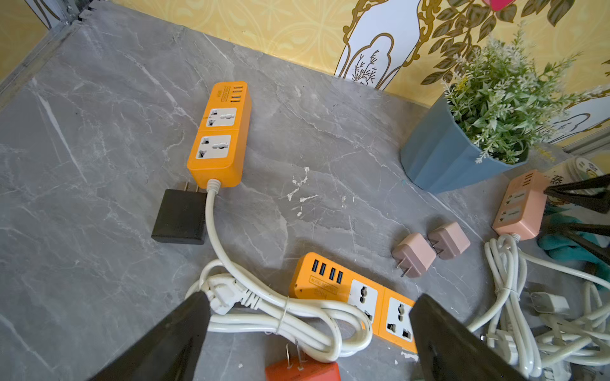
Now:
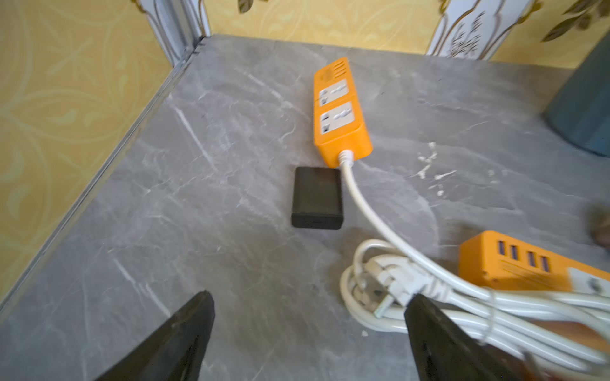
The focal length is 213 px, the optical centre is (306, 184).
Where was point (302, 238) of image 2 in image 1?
[167, 252]
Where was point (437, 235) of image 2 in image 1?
[285, 249]
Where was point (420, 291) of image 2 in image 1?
[238, 303]
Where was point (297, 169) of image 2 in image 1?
[167, 191]
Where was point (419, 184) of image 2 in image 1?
[284, 205]
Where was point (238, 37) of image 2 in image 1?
[138, 14]
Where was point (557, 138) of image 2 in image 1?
[401, 172]
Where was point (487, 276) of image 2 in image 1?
[296, 288]
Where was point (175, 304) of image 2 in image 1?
[19, 316]
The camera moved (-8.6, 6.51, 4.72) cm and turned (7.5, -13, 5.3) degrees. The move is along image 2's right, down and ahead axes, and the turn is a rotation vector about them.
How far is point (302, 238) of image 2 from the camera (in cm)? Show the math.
Same point in image 1: (167, 252)
Lens distortion: small
With the camera's turn undone = (167, 252) rotated by (-7.5, 13, -5.3) degrees = (230, 285)
Disparity in x = 230 − 302 = -72 px
Pixels from centre = 230 − 306 = -76 px
Depth = (focal length × move right − pixels from centre × move ahead) ÷ disparity = (213 × (-8.6) − (-76) × 4.72) ÷ (-72) = (-1831.8 − (-358.72)) ÷ (-72) = -1473.08 ÷ (-72) = 20.5 cm
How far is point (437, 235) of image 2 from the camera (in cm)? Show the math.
Same point in image 1: (285, 249)
Lens distortion: small
With the camera's turn undone = (285, 249) rotated by (-7.5, 13, -5.3) degrees = (342, 281)
Disparity in x = 342 − 437 = -95 px
Pixels from centre = 342 − 306 = 36 px
Depth = (focal length × move right − pixels from centre × move ahead) ÷ disparity = (213 × (-8.6) − 36 × 4.72) ÷ (-95) = (-1831.8 − 169.92) ÷ (-95) = -2001.72 ÷ (-95) = 21.1 cm
